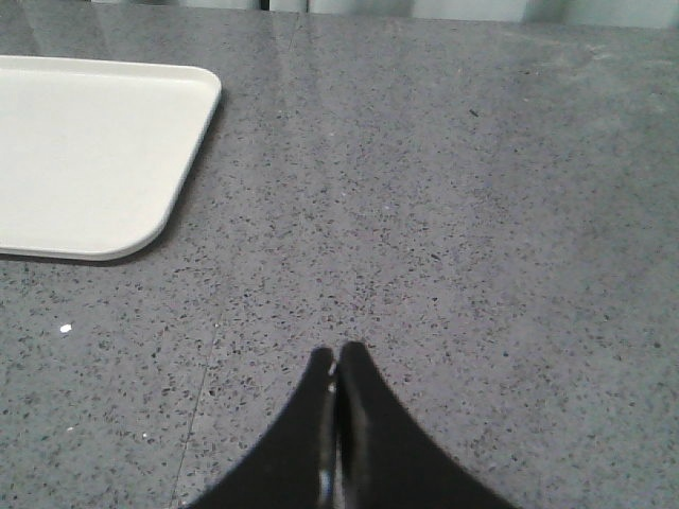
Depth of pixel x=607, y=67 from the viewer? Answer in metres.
0.502 metres.
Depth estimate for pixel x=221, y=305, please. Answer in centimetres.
29.2 centimetres.
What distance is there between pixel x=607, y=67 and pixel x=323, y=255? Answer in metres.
0.366 metres.
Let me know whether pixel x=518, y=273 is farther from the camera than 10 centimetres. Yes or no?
Yes.
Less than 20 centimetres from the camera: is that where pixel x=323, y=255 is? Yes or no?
No.
